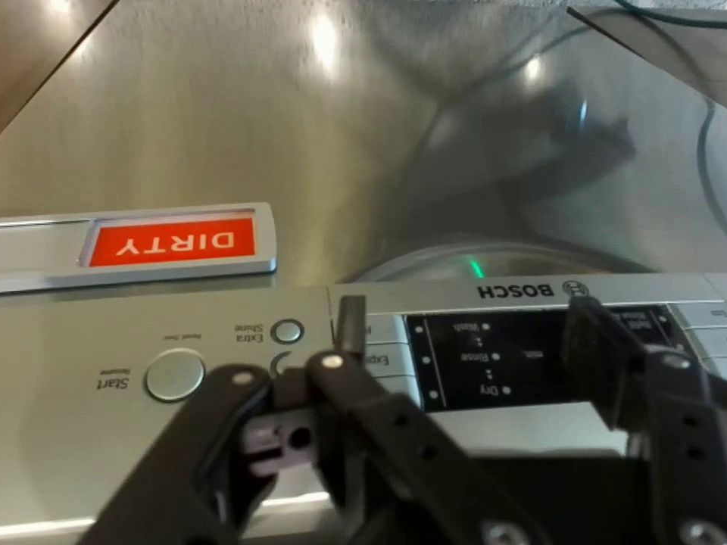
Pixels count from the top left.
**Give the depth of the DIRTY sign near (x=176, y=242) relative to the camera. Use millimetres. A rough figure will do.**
272

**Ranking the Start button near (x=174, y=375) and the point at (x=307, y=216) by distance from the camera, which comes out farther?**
point at (x=307, y=216)

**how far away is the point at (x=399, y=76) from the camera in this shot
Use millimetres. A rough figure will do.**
508

